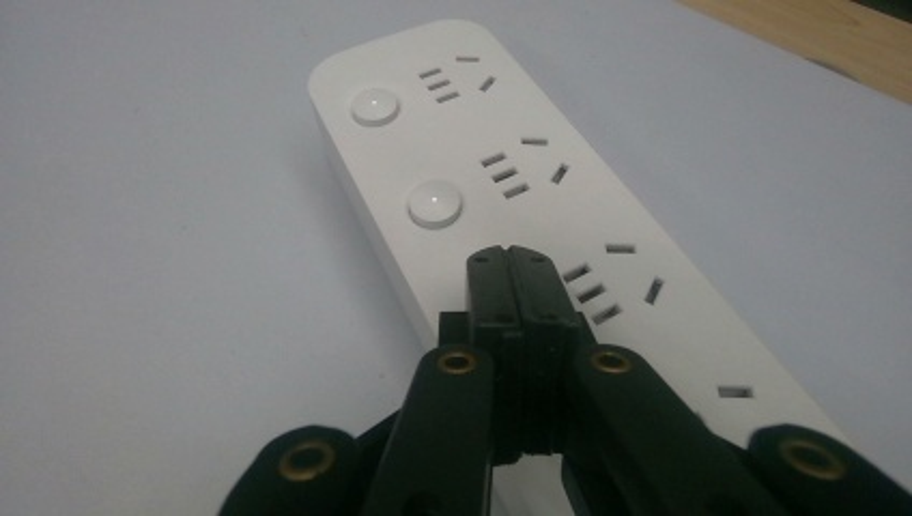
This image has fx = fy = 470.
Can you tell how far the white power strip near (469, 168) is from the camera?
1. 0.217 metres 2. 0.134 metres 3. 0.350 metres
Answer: 2. 0.134 metres
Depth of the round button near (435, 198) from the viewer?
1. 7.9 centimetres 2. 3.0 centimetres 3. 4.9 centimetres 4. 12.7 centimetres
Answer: 4. 12.7 centimetres
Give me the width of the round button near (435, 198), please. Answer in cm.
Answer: 1.4 centimetres
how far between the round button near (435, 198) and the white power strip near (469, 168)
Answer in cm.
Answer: 1.5 centimetres
